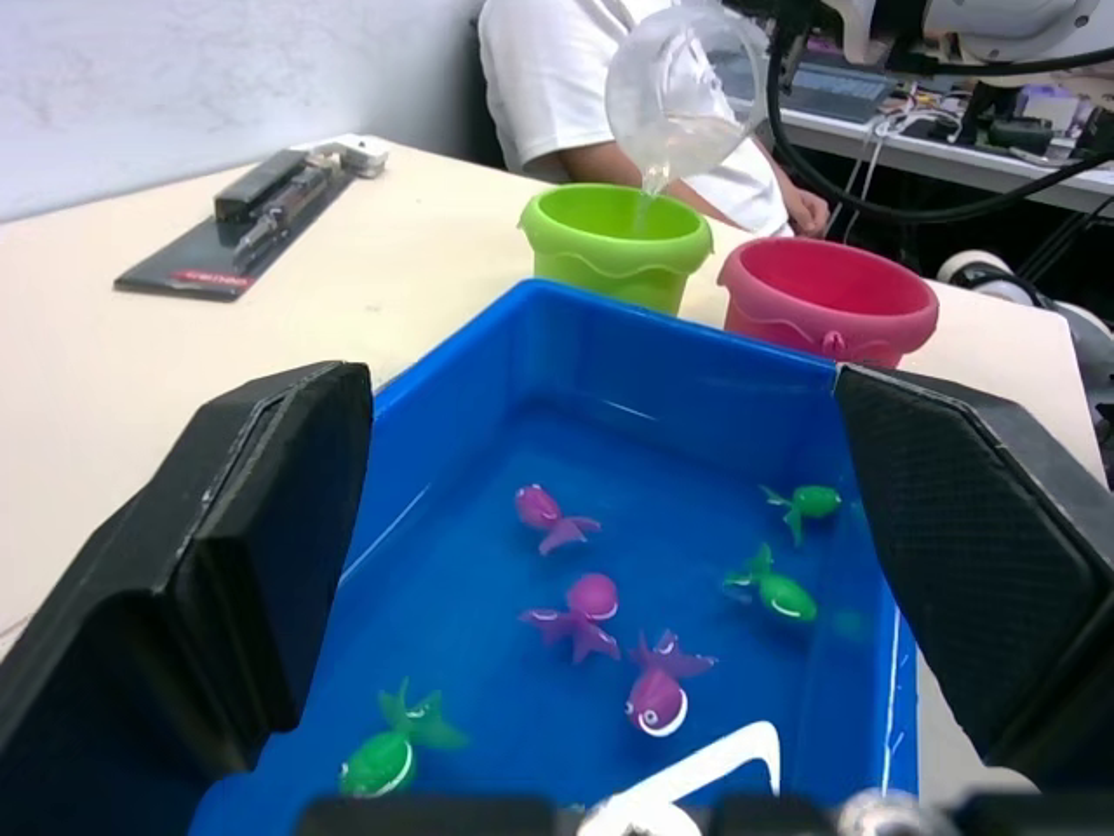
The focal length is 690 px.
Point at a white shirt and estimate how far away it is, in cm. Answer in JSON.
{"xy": [547, 51], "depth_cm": 81.6}
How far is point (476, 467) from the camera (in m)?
0.321
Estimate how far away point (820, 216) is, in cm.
101.2
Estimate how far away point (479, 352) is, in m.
0.296
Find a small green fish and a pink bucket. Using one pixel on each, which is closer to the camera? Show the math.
Small green fish: at (784, 596), depth ≈ 25.8 cm
Pink bucket: at (845, 323), depth ≈ 32.0 cm
Compare the depths: 25.8 < 32.0
Answer: small green fish
